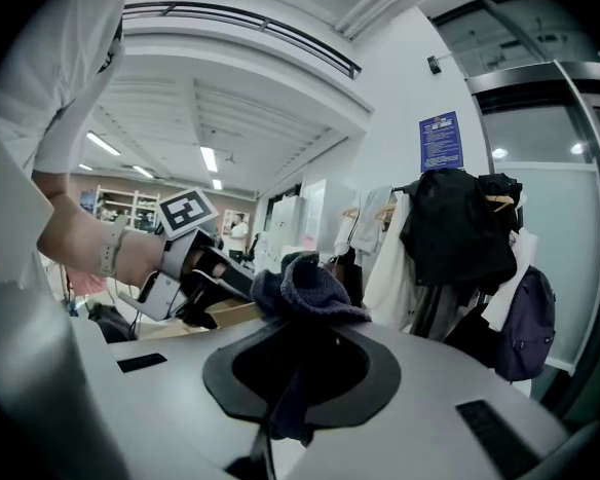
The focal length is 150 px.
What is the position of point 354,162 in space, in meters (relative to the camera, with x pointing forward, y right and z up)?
(1.483, 0.576, 0.817)

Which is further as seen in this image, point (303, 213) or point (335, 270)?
point (303, 213)

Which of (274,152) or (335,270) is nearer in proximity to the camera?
(335,270)

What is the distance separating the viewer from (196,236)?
0.155m

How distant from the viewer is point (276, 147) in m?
2.559

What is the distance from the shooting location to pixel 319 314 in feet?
0.294

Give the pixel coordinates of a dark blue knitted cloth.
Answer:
[308,283]

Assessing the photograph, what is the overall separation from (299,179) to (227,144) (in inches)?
63.18

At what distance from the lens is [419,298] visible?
695 millimetres

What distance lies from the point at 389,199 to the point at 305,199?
97.9 cm

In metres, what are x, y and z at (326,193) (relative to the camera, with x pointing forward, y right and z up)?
(1.311, 0.228, 0.405)

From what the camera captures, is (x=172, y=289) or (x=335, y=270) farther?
(x=335, y=270)

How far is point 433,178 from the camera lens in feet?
1.799

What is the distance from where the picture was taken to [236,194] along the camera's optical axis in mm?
4686

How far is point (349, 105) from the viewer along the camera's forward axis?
1.250 meters

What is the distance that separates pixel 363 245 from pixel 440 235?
0.472 metres

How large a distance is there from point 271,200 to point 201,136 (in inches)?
117.85

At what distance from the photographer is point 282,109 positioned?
5.208ft
